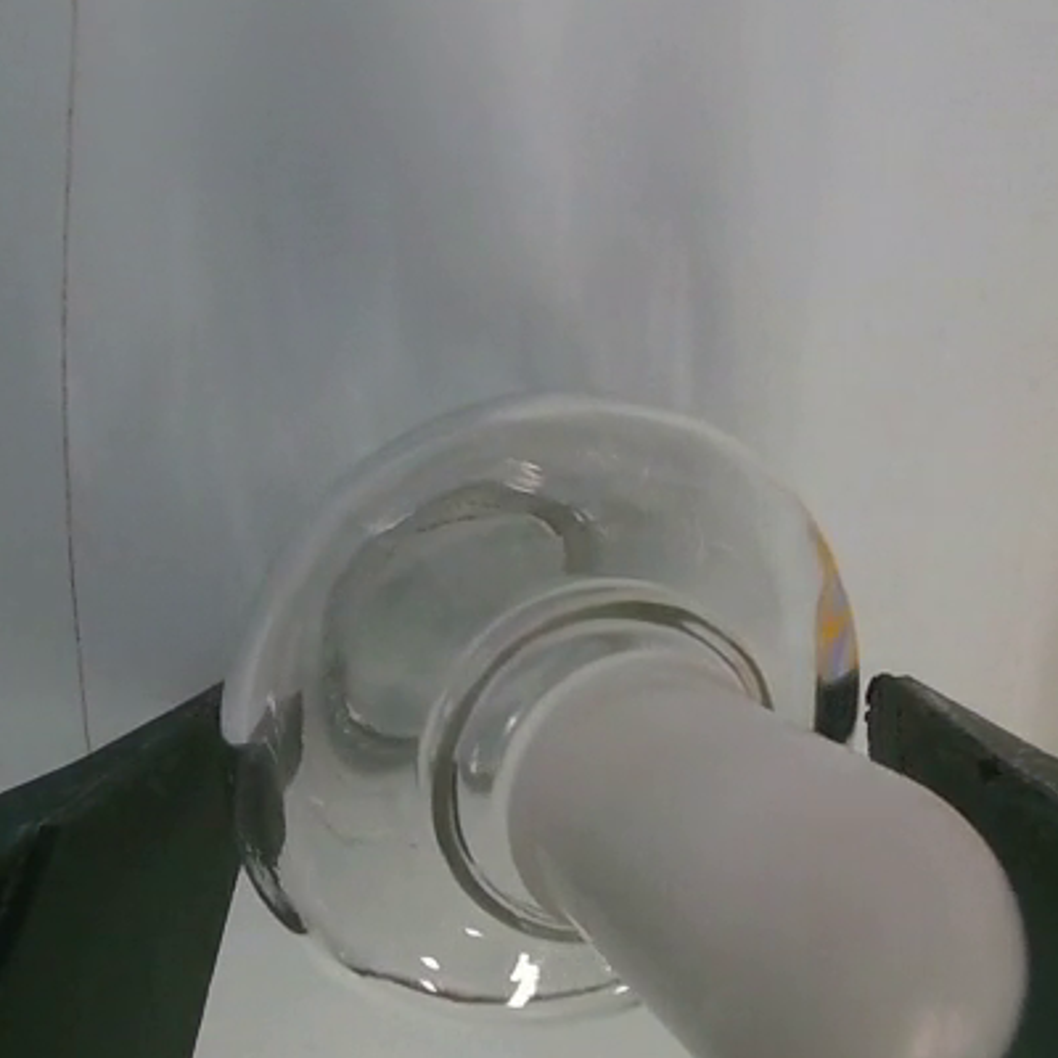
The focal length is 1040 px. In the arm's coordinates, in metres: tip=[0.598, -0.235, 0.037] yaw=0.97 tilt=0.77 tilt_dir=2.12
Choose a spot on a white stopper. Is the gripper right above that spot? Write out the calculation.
White stopper: pixel (802, 911)
Where the gripper would land: (528, 680)
Gap right in the image ≈ -0.012 m (measured parallel to the ground, though from here the point appears right of the landing spot)
Gap up in the image ≈ 0.010 m (measured parallel to the ground, though from here the point appears below the landing spot)
Image right, in the arm's axes = (cos(yaw), sin(yaw)) = (cos(0.97), sin(0.97)) = (0.565, 0.825)
Image up, in the arm's axes = (-sin(yaw), cos(yaw)) = (-0.825, 0.565)
Move = gap right × image right + gap up × image up = -0.012 × (0.565, 0.825) + 0.010 × (-0.825, 0.565) = (-0.015, -0.004) m
New position = tip + move = (0.598, -0.235) + (-0.015, -0.004) = (0.583, -0.239) m
Distance to move = √((-0.015)² + (-0.004)²) = 0.016 m
Lined up (within 0.02 m)? 0.016 < 0.02, so yes
